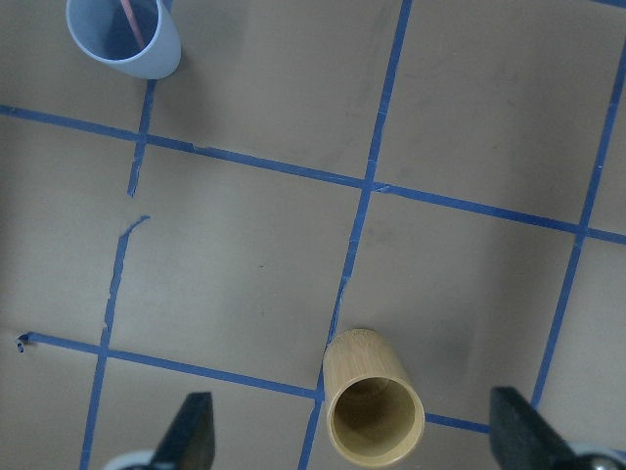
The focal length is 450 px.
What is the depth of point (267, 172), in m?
0.485
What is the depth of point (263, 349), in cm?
50.4
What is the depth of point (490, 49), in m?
0.472
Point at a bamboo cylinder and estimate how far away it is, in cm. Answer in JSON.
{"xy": [375, 410], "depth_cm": 46.5}
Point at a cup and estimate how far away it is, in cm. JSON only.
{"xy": [129, 34], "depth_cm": 45.7}
